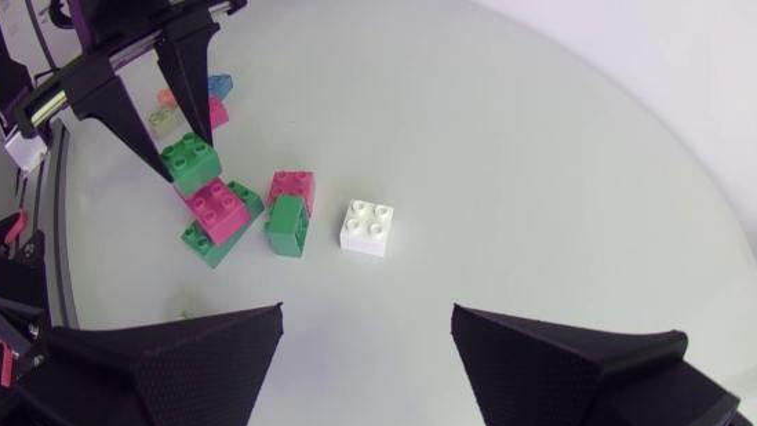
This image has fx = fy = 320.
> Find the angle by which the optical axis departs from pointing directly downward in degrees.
35
